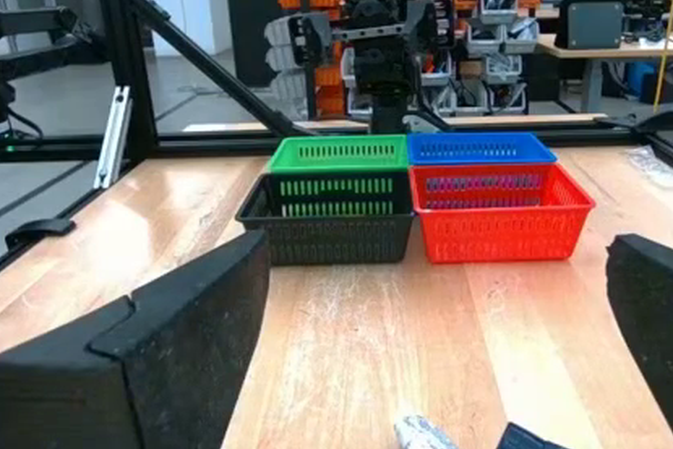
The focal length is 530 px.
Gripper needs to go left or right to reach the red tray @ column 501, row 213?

Right

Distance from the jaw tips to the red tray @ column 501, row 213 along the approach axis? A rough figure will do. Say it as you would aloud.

Twelve inches

